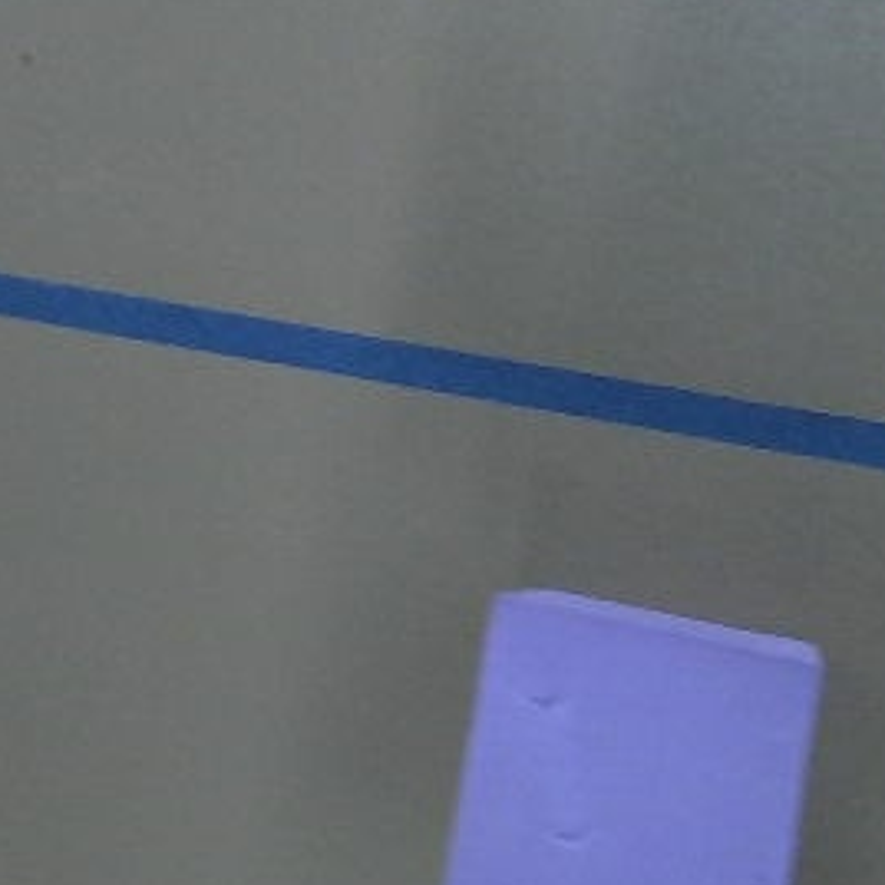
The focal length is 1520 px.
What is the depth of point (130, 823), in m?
0.355
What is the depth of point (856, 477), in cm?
32.9
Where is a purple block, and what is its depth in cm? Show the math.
Position in the image: (638, 744)
Edges: (465, 759), (797, 816)
Size in pixels = √((797 - 465)² + (816 - 759)²) = 337 px
Actual size ≈ 6.1 cm
Depth = focal length × actual size / size in pixels = 1520 × 6.1 / 337 = 27.5 cm
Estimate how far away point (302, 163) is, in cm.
35.5
